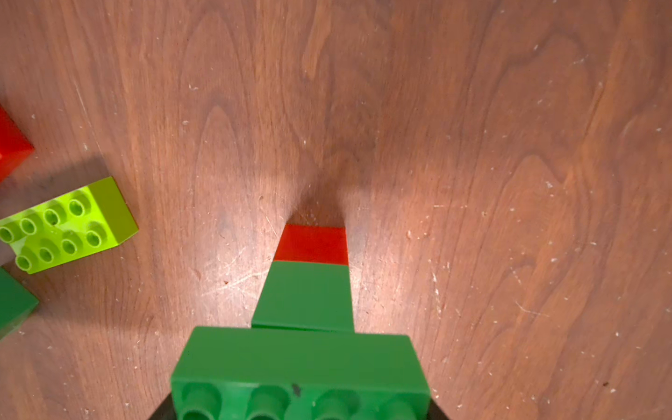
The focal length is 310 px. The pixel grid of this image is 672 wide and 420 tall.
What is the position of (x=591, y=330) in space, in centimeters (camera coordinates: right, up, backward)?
(13.6, -6.1, -18.6)

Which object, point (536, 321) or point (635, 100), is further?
point (536, 321)

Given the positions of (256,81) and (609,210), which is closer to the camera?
(256,81)

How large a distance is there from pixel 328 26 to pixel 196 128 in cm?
7.5

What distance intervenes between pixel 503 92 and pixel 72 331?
10.99 inches

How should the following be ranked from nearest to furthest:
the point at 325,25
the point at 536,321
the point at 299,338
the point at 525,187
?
the point at 299,338 < the point at 325,25 < the point at 525,187 < the point at 536,321

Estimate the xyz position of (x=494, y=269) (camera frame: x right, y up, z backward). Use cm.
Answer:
(8.1, -2.9, -17.4)

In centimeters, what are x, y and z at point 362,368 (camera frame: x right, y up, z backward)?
(0.6, -3.8, -8.0)

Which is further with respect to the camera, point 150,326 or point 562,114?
point 150,326

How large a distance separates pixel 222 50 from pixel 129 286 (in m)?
0.139

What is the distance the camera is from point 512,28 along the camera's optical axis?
0.465ft

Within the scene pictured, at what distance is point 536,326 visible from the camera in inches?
7.27

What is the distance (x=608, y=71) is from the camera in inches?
5.81

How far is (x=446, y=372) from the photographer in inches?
7.64

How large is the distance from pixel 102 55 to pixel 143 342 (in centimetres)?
15.8

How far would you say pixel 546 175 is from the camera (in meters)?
0.160

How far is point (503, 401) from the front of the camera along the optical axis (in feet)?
0.657

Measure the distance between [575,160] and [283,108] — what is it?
135 mm

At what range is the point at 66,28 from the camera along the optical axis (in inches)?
5.34

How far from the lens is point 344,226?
0.545ft

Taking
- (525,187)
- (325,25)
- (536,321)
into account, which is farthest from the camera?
(536,321)

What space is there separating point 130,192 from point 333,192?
11.0 centimetres

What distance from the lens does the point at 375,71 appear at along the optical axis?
0.145m
